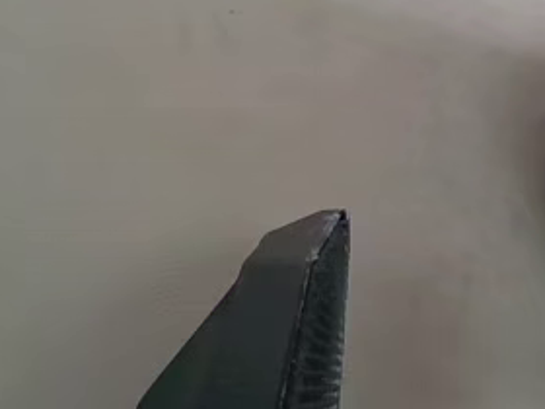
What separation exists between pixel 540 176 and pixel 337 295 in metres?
0.079

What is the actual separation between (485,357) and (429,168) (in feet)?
0.135

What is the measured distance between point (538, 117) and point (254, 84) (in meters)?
0.069

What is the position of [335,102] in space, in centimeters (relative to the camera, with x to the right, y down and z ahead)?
(1.3, -2.1, 15.6)

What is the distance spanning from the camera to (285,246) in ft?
0.301

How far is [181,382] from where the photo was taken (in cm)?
7.2

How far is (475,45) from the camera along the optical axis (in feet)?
0.600

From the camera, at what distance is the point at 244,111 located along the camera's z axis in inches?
5.76

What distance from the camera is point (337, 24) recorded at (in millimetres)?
171

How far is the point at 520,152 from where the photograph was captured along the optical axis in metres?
0.164

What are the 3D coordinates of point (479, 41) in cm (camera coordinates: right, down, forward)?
(5.1, -4.1, 18.5)

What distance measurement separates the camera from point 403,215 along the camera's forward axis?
0.467 ft

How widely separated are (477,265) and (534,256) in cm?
1.5

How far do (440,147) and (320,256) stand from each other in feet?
0.246

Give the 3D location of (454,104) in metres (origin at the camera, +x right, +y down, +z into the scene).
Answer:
(0.040, -0.022, 0.167)

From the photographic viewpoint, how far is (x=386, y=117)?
157 mm

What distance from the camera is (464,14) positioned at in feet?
0.622
